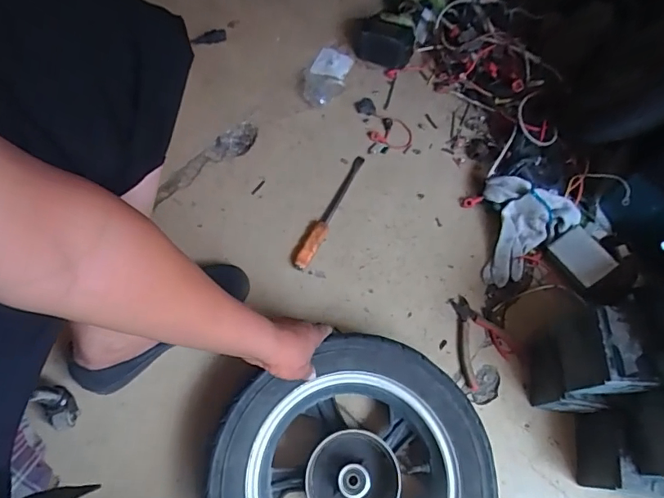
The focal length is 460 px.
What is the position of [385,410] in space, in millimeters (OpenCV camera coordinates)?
(79, 240, 687)

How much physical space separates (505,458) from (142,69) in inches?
26.71

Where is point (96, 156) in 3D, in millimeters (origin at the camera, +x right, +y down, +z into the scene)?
(-168, -66, 331)

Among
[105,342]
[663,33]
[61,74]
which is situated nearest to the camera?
[61,74]

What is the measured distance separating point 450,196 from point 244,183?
375 millimetres

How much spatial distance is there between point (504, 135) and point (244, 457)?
27.28 inches

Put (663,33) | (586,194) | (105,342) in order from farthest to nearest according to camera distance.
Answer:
(586,194) → (663,33) → (105,342)

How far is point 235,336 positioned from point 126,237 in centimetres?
16.1

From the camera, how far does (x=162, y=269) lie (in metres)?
0.37

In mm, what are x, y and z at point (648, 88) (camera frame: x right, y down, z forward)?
(445, -225, 652)

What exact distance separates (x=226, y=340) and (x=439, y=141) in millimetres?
602

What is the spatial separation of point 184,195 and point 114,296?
494 mm

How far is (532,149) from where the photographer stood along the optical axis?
2.658 ft

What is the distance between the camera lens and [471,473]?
1.961 feet

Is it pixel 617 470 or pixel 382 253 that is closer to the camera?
pixel 617 470

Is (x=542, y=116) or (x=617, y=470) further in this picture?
(x=542, y=116)

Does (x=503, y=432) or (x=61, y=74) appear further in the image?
(x=503, y=432)

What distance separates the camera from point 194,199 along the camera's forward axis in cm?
81.1

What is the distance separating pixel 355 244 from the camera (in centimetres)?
79.4

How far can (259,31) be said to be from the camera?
0.94 meters

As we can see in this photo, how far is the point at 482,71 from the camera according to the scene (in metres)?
0.88

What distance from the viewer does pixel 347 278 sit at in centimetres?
77.3

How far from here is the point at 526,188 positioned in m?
0.78
